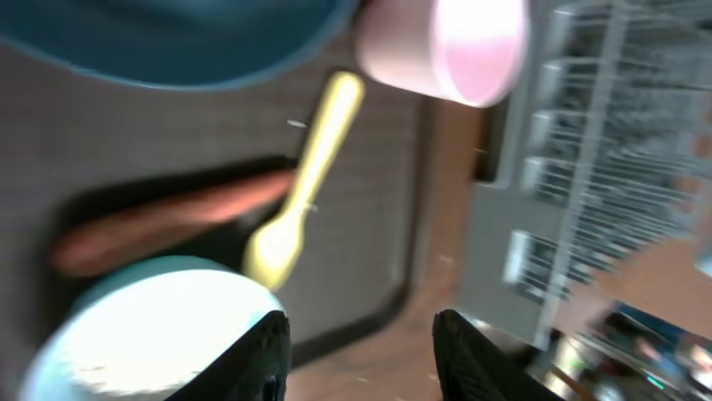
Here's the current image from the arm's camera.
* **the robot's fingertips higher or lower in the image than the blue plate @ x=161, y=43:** Lower.
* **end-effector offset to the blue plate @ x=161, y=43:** Left: 0.094m, then up: 0.064m, then forward: 0.116m.
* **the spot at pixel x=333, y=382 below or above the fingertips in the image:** Below.
